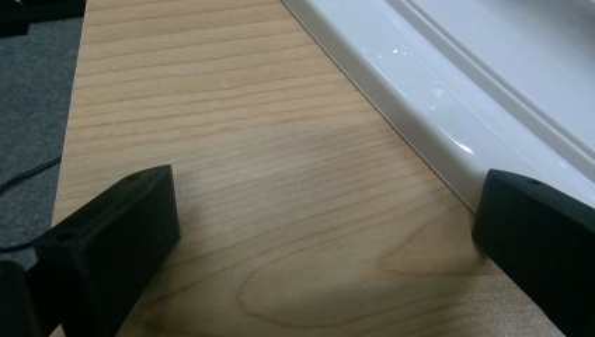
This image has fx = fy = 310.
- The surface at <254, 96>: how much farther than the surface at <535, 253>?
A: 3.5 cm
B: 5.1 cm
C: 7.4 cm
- B
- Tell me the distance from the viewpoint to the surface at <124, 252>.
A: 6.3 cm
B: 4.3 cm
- A
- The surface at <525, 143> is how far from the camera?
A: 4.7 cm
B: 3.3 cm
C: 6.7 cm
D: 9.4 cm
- D
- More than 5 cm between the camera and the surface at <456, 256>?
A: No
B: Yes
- B
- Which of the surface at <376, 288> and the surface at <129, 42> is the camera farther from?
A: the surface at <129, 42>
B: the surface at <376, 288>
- A
